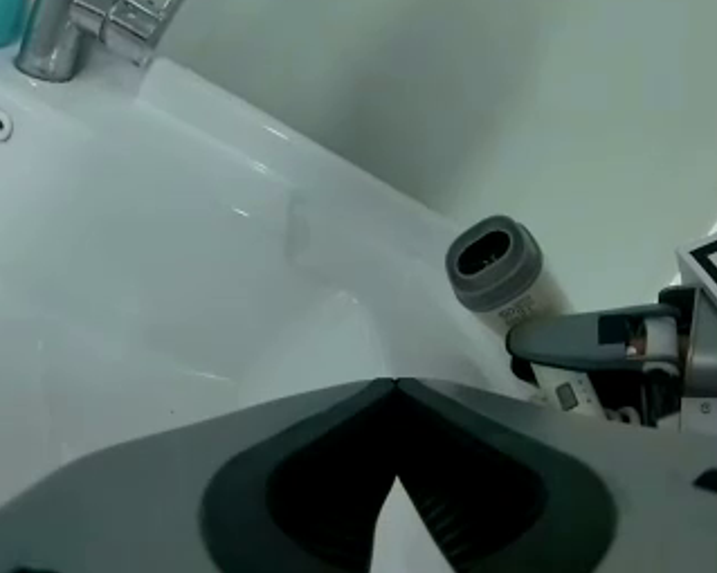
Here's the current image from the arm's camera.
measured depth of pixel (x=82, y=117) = 8 in
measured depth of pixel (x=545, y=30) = 14 in
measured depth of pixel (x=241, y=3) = 12 in
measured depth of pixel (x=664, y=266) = 29 in
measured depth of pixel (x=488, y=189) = 20 in
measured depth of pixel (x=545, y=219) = 22 in
